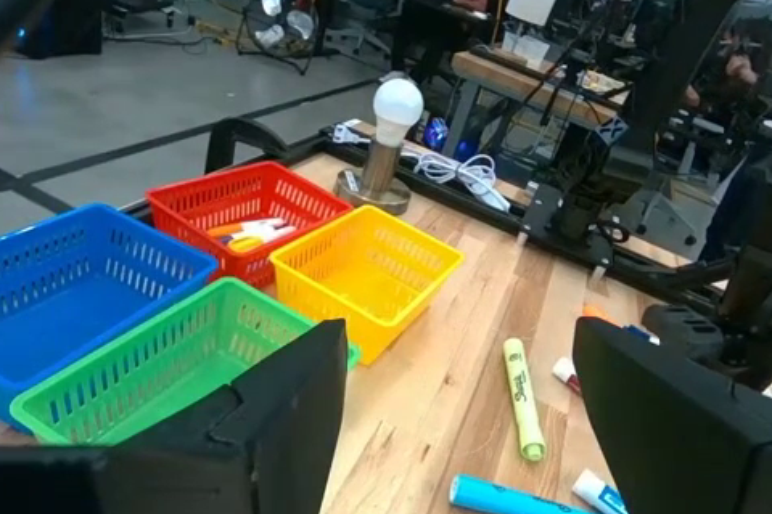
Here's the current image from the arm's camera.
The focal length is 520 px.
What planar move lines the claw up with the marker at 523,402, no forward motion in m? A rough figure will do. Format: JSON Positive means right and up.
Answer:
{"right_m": 0.07, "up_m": -0.19}
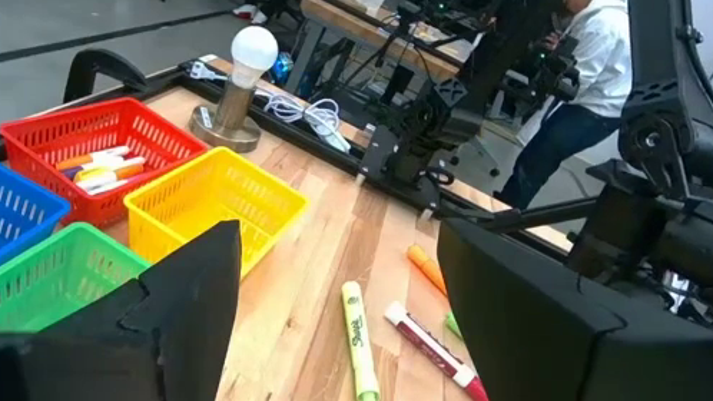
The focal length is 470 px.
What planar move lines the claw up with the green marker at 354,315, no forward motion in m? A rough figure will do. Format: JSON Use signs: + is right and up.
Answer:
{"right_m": 0.04, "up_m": -0.21}
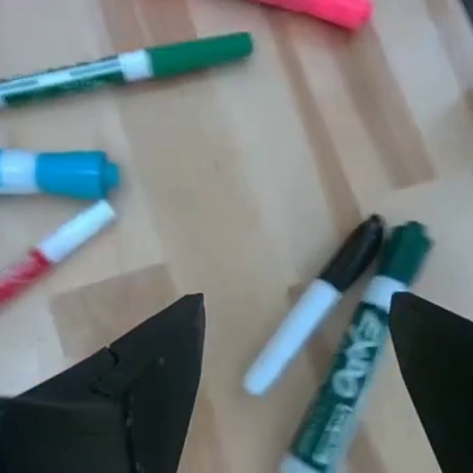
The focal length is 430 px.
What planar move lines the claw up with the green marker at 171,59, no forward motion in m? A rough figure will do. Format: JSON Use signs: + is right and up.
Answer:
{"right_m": -0.05, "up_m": 0.07}
